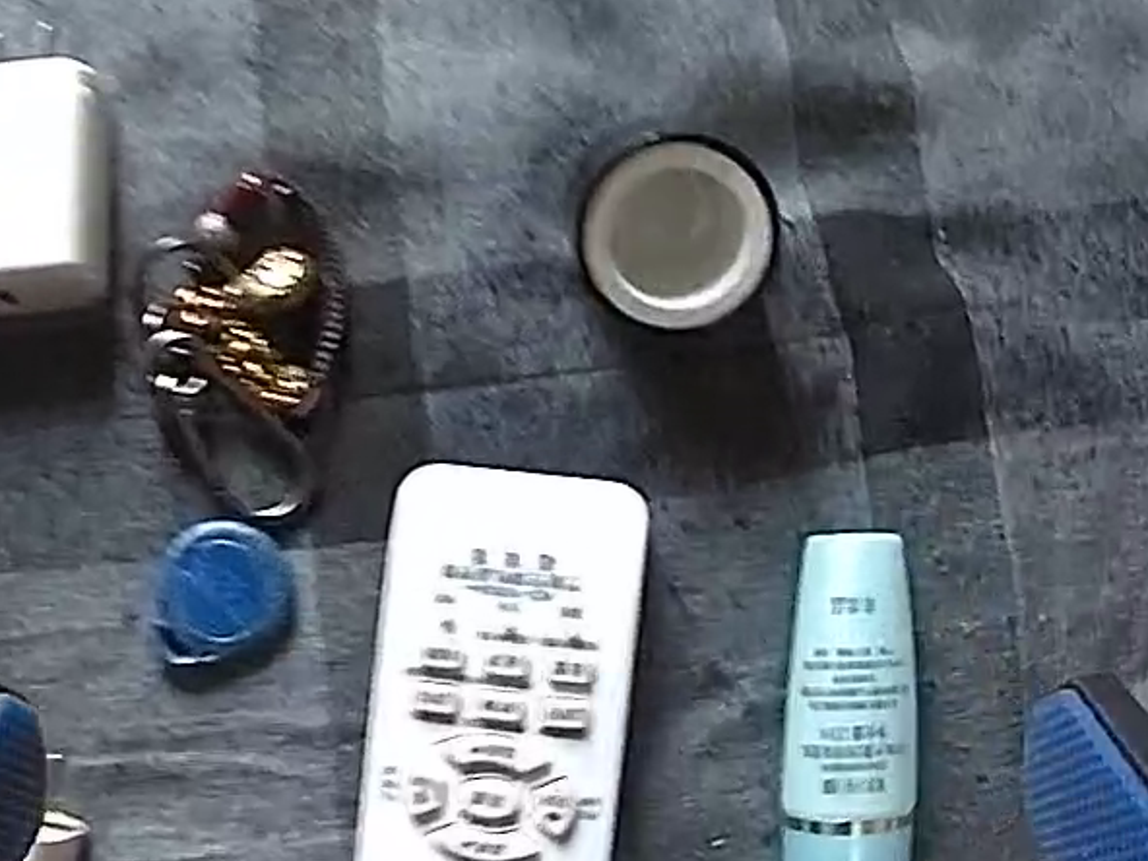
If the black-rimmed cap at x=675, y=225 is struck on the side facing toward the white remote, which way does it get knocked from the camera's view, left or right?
right

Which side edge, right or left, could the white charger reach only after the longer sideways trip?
right

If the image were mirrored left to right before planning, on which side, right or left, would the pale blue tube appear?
left

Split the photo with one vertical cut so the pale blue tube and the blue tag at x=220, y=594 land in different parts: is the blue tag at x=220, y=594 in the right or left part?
left

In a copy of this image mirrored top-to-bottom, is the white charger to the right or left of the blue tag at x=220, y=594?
left

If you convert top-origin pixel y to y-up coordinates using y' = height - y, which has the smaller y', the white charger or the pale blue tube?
the pale blue tube

